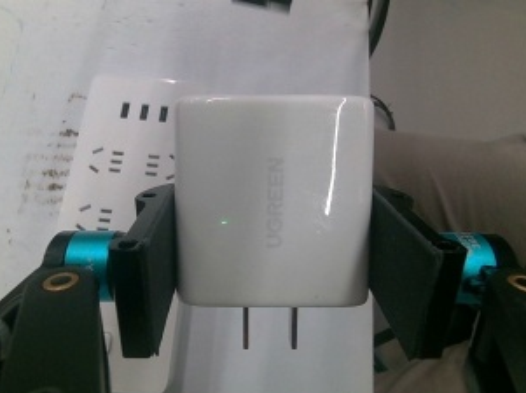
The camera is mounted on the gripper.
Question: If the aim is to nudge the white UGREEN wall charger so it ends up further from the power strip, should the gripper contact the white UGREEN wall charger on its left or right side from the camera's perspective?
Answer: left

Question: If motion from the white UGREEN wall charger's position to the power strip's position continued one more equal step, would it end up to the left or right of the power strip?
Answer: left

Question: Is the sign of range_to(the power strip) minus range_to(the white UGREEN wall charger) negative or positive?
Answer: positive

